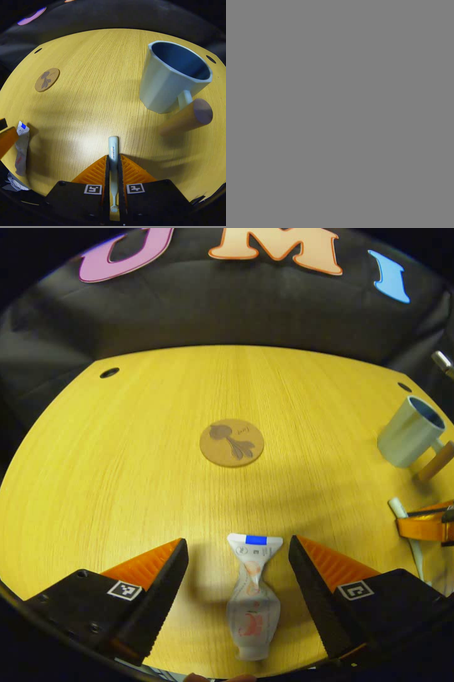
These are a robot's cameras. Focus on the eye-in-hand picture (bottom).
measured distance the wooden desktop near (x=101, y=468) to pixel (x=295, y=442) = 27.1 centimetres.
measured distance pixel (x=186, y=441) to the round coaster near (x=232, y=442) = 6.3 centimetres.
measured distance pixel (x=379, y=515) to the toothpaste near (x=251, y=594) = 18.6 centimetres.
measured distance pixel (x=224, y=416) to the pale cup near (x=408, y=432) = 28.2 centimetres.
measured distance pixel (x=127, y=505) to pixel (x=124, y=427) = 14.9 centimetres.
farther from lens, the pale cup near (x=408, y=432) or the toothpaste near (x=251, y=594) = The pale cup.
